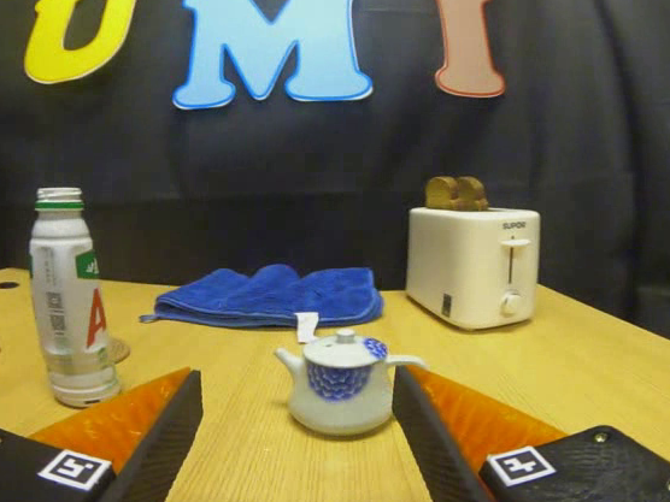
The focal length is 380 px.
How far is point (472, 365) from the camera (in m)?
0.330
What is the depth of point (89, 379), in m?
0.243
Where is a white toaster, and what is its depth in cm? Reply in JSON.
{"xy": [475, 247], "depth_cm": 42.0}
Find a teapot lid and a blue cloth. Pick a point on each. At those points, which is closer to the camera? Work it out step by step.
Teapot lid: at (341, 349), depth ≈ 24.6 cm
Blue cloth: at (229, 299), depth ≈ 51.7 cm
Comparison: 24.6 < 51.7
Answer: teapot lid
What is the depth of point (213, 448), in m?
0.217
